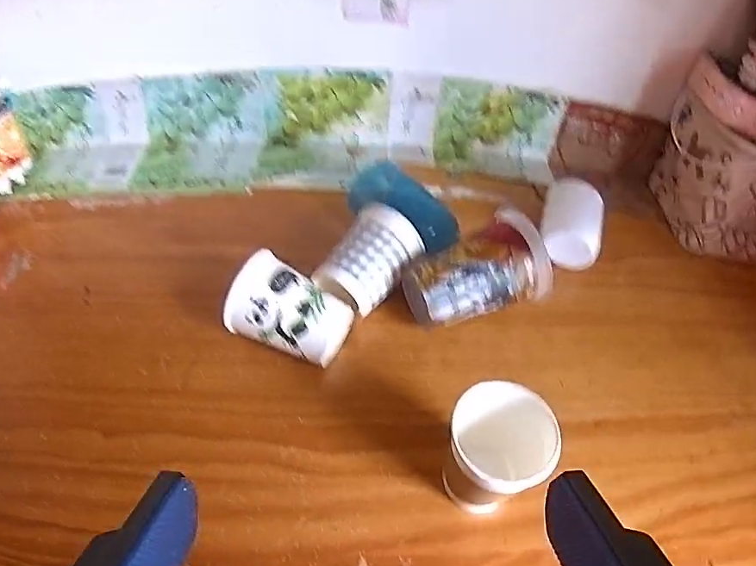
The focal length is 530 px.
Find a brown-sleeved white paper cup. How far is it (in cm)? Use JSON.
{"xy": [505, 432], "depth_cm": 33.4}
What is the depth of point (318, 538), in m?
0.348
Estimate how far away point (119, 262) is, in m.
0.488
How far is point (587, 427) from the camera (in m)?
0.415
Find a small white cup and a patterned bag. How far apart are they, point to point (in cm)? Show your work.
Small white cup: at (276, 308), depth ≈ 39.5 cm
Patterned bag: at (731, 195), depth ≈ 49.3 cm
Gap in the image plane ≈ 51.2 cm
Depth gap = 49.3 - 39.5 = 9.8 cm
Distance = sqrt(gap in the image plane^2 + depth gap^2) = sqrt(51.2^2 + 9.8^2) = 52.1 cm
